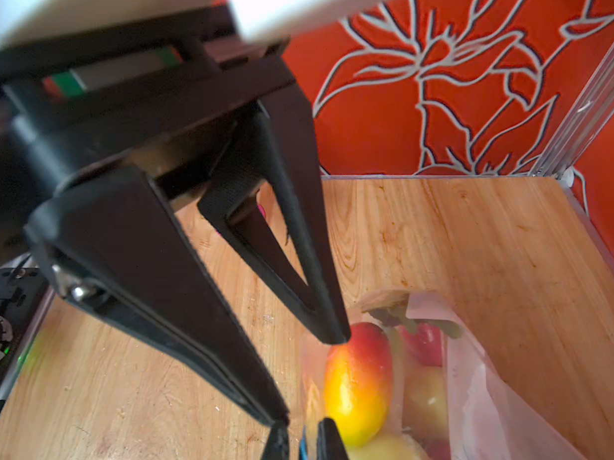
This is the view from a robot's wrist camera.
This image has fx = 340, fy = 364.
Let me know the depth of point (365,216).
Close to 0.491m.
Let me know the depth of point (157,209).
Close to 0.076m.
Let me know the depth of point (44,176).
Close to 0.068m.
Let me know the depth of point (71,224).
Close to 0.065m.
